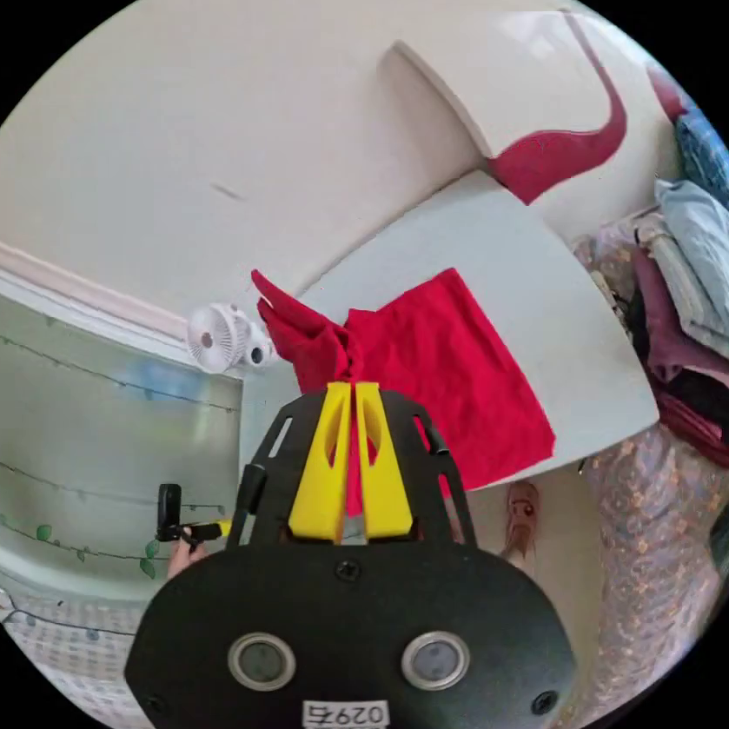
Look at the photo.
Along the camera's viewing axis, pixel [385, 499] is 6.4 cm out.
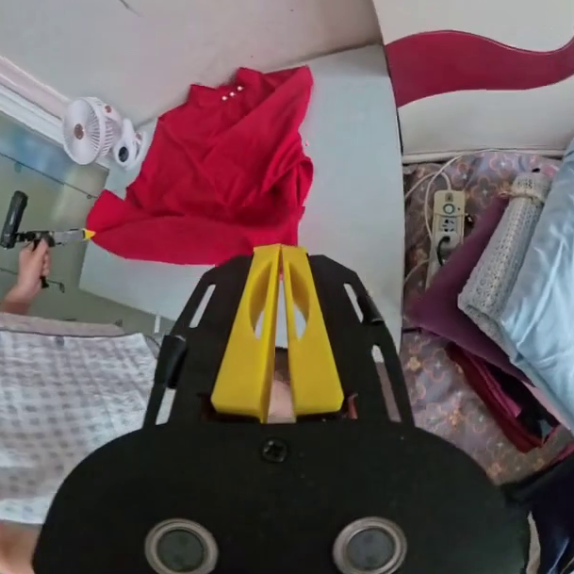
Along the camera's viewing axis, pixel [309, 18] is 34.0 cm out.
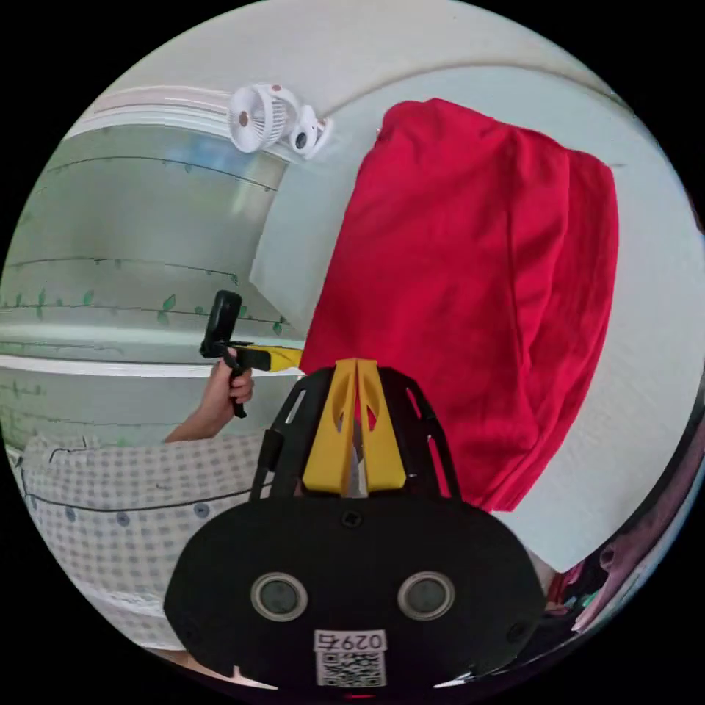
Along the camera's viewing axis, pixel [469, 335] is 13.7 cm out.
